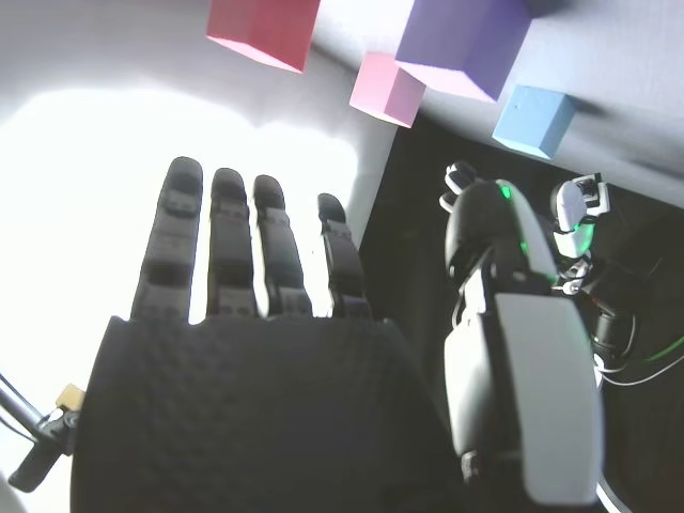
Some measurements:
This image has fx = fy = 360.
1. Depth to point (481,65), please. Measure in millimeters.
~206 mm
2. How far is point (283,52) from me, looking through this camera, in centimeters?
~30.8 cm
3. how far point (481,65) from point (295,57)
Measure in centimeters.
~18.5 cm
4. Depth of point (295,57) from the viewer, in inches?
~12.5 in
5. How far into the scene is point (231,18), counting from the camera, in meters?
~0.291 m
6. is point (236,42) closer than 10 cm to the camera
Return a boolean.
false
